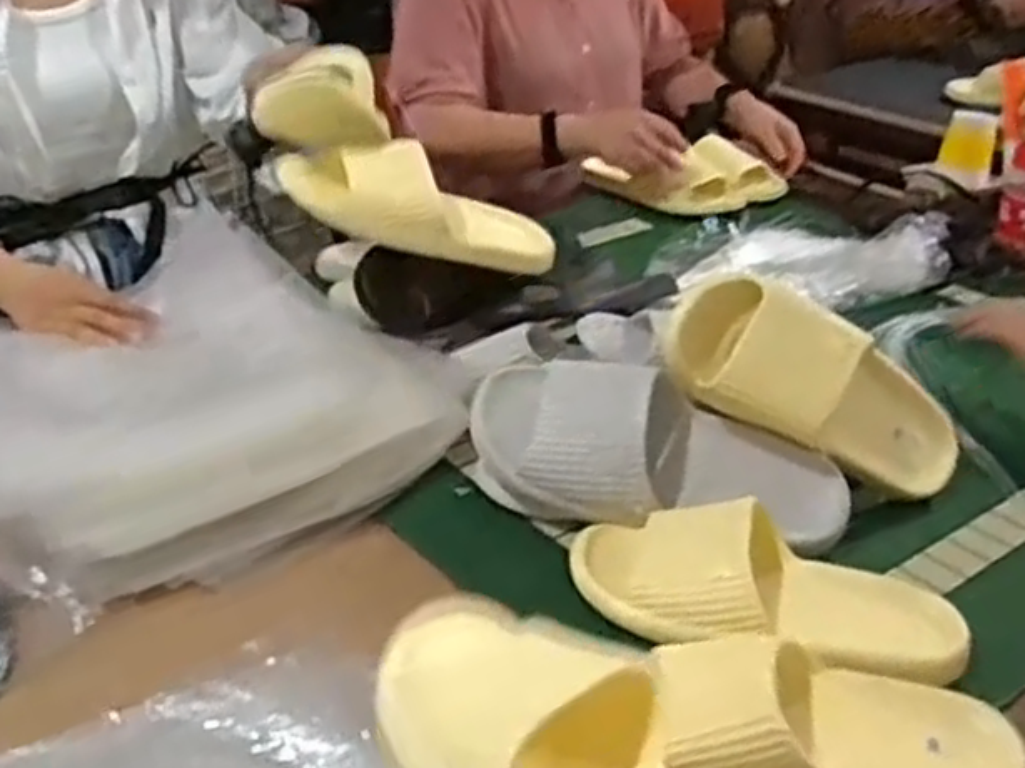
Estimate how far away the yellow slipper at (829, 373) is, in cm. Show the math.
Edges: (671, 312), (959, 449)
Actual span parallel to the image plane ~ 24.6 cm
Span in the image = sqrt((959 - 671)**2 + (449 - 312)**2) = 319 px
Focal length ~ 1080 px
Distance from the camera = focal length * actual span / span in the image = 1080 * 24.6 / 319 = 83.3 cm
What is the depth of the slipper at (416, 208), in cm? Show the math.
Edges: (275, 174), (545, 229)
Actual span parallel to the image plane ~ 24.7 cm
Span in the image = sqrt((545 - 275)**2 + (229 - 174)**2) = 276 px
Distance from the camera = focal length * actual span / span in the image = 1080 * 24.7 / 276 = 96.7 cm
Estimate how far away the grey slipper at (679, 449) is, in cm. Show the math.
Edges: (470, 433), (848, 483)
Actual span parallel to the image plane ~ 28.7 cm
Span in the image = sqrt((848 - 470)**2 + (483 - 433)**2) = 381 px
Distance from the camera = focal length * actual span / span in the image = 1080 * 28.7 / 381 = 81.4 cm
